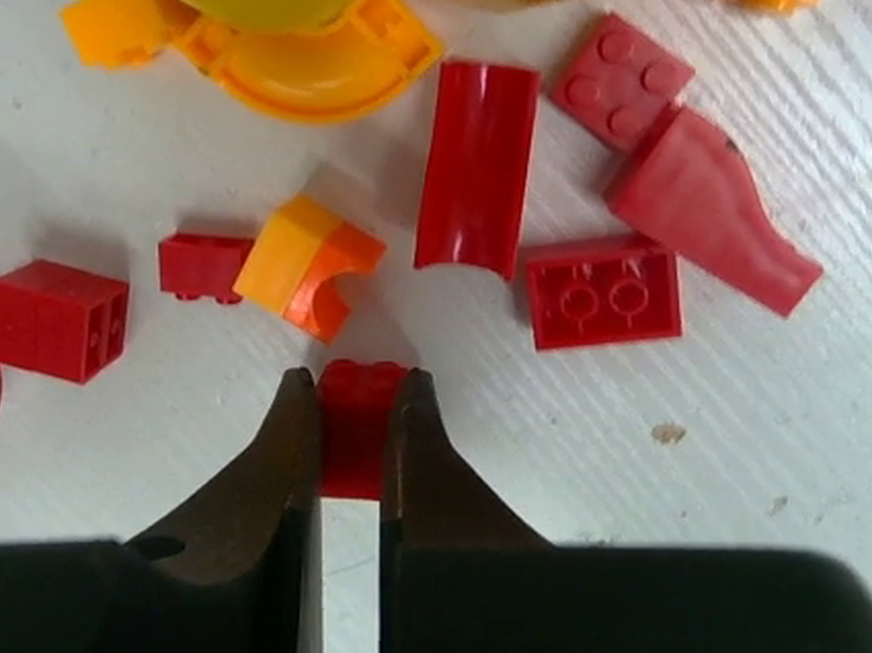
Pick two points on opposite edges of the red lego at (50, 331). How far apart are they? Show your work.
True span ≈ 2.0 cm
Endpoints: (40, 373), (67, 268)
Span in pixels = √((67 − 40)² + (373 − 268)²) = 108 px
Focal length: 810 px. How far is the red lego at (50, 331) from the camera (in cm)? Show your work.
Depth = focal length × true span ÷ span in pixels = 810 × 2.0 ÷ 108 = 15.0 cm
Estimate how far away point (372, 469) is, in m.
0.137
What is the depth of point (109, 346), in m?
0.153
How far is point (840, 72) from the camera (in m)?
0.126
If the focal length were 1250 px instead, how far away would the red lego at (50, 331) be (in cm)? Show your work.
Depth = focal length × true span ÷ span in pixels = 1250 × 2.0 ÷ 108 = 23.1 cm
